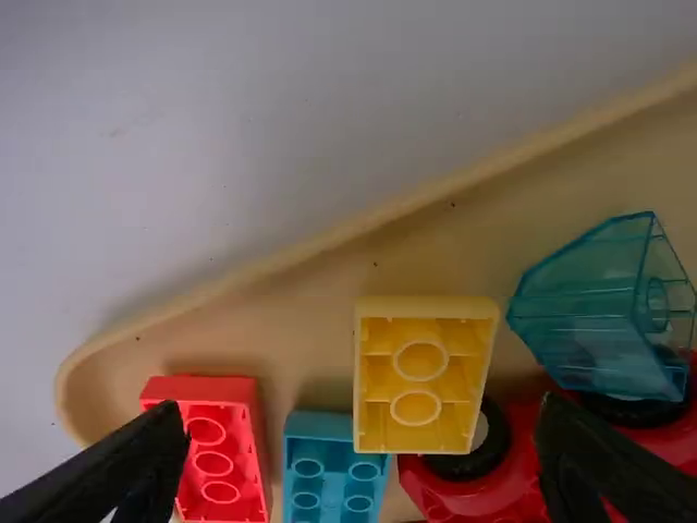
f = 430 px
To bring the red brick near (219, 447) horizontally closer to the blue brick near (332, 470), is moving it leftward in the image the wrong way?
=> yes
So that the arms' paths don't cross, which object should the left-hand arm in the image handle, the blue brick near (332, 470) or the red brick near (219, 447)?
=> the red brick
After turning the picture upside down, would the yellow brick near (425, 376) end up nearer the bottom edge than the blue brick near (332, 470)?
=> yes
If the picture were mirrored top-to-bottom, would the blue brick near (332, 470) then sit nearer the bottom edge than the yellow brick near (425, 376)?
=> no
